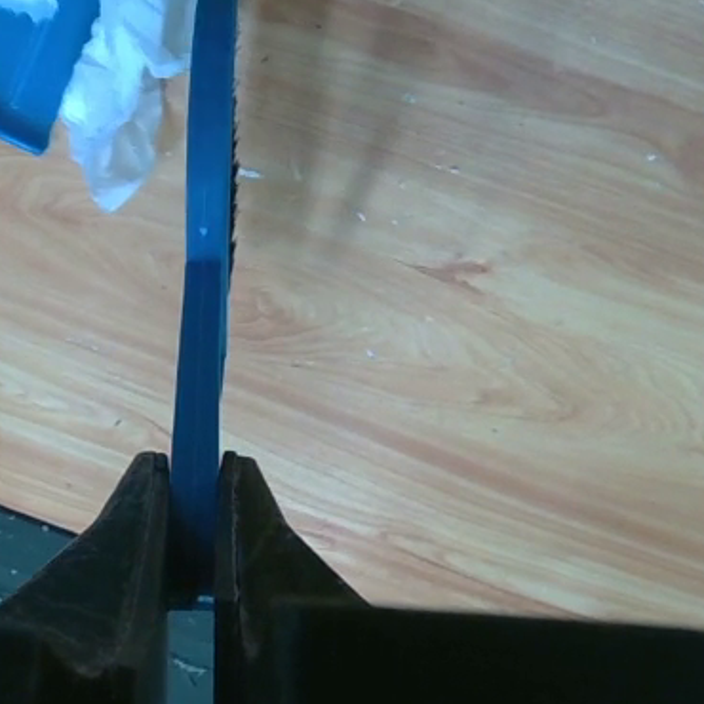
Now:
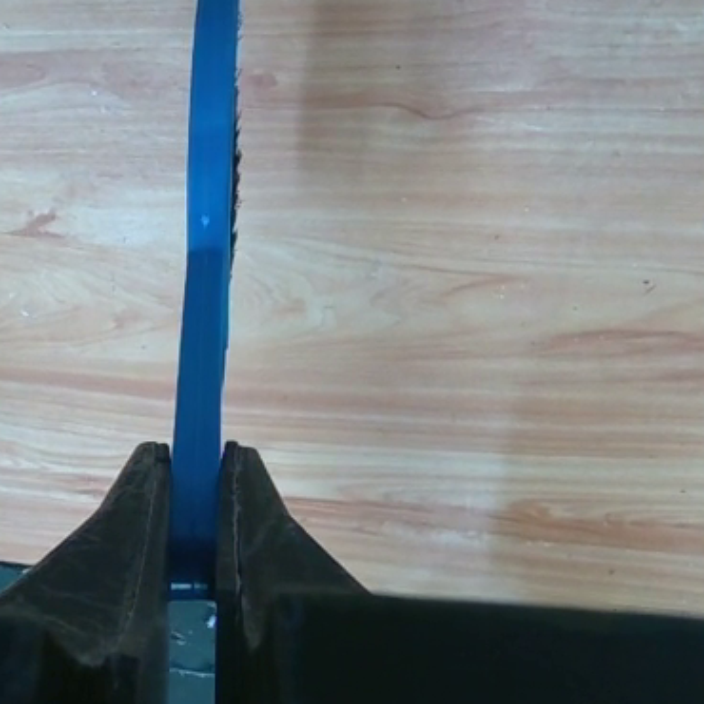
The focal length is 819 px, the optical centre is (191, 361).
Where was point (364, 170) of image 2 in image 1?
out of view
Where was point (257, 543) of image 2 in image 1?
on the gripper
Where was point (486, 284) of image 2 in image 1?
out of view
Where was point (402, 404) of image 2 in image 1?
out of view
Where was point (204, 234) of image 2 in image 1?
moved
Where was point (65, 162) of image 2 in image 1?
[547, 219]
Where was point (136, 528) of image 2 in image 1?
on the gripper
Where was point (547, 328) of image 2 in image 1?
out of view
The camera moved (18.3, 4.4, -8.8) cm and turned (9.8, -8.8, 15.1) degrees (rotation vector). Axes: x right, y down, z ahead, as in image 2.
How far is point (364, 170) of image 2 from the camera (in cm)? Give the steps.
Match in image 1: out of view, so can't triangulate
Depth ≈ 29.5 cm
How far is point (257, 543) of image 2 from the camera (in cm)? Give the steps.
Match in image 1: it moves with the camera, so can't triangulate
Depth ≈ 9.3 cm
